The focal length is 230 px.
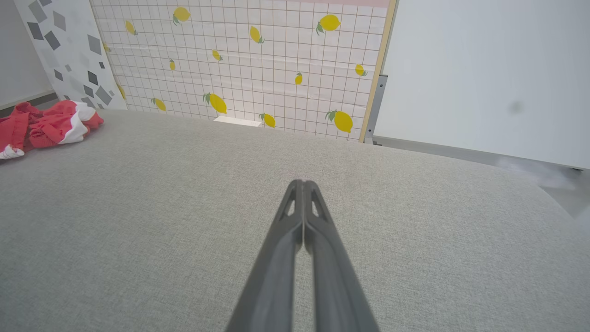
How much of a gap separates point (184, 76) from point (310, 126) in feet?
2.015

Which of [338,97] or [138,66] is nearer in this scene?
[338,97]

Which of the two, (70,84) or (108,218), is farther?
(70,84)

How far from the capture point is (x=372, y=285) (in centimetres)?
22.8

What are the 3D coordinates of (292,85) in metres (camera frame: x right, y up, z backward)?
(-0.014, 0.323, -0.925)

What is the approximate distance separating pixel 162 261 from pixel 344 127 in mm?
844

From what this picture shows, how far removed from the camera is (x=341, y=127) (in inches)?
38.16

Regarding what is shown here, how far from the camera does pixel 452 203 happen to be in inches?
13.06

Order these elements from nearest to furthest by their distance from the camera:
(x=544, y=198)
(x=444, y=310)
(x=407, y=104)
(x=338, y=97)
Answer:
(x=444, y=310), (x=544, y=198), (x=338, y=97), (x=407, y=104)

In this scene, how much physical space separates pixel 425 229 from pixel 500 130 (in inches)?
40.49

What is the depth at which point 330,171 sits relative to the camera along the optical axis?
0.379 metres

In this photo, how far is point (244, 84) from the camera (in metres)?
0.974

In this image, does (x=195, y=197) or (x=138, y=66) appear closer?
(x=195, y=197)

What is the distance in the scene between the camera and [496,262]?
256 millimetres

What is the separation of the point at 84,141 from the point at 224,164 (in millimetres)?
298

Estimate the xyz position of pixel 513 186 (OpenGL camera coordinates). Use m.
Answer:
(0.383, -0.038, -0.392)

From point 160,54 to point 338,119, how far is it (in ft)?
2.724

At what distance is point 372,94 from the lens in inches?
34.09

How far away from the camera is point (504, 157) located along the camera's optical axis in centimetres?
103.2

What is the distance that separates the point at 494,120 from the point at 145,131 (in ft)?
4.163

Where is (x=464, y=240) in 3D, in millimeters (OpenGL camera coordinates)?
(207, -94, -277)

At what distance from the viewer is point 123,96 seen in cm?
116.5

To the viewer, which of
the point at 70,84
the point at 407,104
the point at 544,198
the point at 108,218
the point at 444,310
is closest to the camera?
the point at 444,310
